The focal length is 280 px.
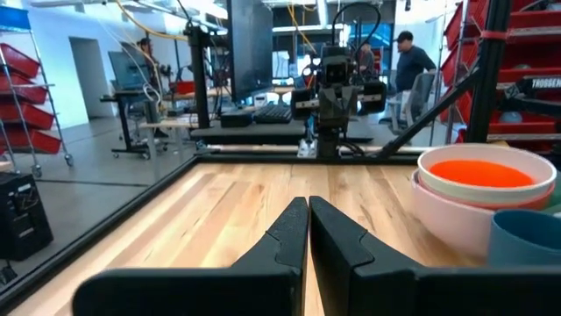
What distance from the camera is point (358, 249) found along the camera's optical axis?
65 mm

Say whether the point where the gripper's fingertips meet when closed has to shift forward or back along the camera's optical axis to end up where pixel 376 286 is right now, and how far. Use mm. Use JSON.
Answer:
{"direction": "back", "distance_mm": 61}

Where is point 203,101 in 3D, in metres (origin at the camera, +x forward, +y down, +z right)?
(1.165, -0.245, -0.325)

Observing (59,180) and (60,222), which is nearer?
(60,222)

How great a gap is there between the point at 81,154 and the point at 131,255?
15.840 ft

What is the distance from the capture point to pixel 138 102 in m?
3.652

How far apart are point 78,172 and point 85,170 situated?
0.080 metres

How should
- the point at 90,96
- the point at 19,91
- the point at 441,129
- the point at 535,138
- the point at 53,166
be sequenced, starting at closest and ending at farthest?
1. the point at 535,138
2. the point at 441,129
3. the point at 19,91
4. the point at 53,166
5. the point at 90,96

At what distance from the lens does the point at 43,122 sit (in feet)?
11.295

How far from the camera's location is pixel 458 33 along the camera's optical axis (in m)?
2.528

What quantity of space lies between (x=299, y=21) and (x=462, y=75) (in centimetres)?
251.6

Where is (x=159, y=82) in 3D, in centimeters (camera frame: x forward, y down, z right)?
(357.6, -98.8, -155.6)

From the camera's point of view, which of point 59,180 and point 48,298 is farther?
point 59,180

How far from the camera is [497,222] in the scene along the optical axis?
29.4cm

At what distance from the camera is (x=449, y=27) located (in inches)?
108.23

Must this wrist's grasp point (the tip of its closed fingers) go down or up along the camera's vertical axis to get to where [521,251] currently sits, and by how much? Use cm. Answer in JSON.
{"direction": "down", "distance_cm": 5.9}

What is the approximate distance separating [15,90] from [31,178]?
6.271 ft

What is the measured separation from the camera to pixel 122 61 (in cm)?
357.8

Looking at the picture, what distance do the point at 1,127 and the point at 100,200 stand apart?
1.587 m

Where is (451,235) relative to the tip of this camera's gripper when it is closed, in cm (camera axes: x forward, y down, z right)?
(24.4, 7.4, 20.2)

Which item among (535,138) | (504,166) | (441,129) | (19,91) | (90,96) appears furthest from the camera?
(90,96)

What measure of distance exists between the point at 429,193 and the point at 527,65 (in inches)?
93.29

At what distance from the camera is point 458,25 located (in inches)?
99.91

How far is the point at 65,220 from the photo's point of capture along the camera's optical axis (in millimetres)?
2365

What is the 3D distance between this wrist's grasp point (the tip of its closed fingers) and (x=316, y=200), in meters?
0.011

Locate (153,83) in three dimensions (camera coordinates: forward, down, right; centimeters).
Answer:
(366.8, -100.3, -167.6)

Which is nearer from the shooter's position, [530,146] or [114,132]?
[530,146]
